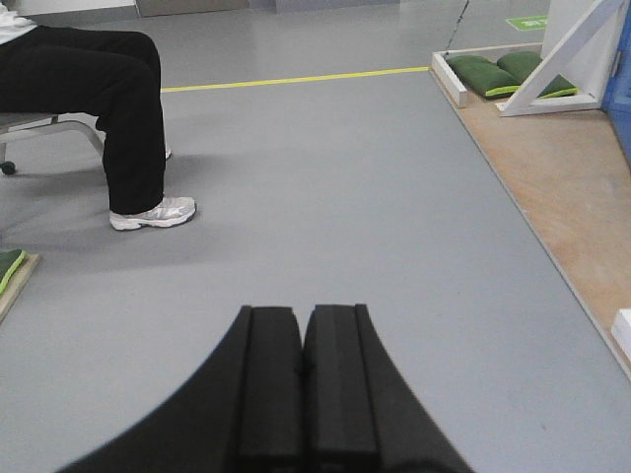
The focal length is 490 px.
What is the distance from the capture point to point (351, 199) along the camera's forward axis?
1.716 m

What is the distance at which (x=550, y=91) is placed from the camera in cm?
214.0

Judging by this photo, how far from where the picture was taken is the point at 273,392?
10.9cm

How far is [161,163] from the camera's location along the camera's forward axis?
1.612 metres

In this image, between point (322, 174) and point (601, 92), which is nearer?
point (322, 174)

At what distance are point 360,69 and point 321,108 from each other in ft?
1.737

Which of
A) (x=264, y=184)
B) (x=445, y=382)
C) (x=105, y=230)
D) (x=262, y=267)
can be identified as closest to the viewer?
(x=445, y=382)

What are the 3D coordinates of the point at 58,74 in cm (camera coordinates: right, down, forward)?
(-70.2, -40.2, 141.3)

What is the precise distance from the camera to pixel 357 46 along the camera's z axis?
3063mm

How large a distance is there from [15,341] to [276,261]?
2.407 ft

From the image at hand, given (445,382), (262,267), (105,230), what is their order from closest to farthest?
(445,382) < (262,267) < (105,230)

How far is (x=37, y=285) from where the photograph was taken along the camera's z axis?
4.884 feet

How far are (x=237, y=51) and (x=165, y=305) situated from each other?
2.233 metres

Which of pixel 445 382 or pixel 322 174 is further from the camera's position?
pixel 322 174

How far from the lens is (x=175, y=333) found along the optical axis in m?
1.284

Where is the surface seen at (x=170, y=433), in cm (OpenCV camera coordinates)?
(-2.5, 4.0, 9.1)

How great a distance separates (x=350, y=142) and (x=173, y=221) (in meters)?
0.825

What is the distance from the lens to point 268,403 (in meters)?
0.105

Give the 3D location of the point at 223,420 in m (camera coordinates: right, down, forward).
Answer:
(-0.016, 0.040, 0.095)

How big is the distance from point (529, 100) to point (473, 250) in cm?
94.4

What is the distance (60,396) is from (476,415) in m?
0.941

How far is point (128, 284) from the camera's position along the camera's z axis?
145.5 centimetres
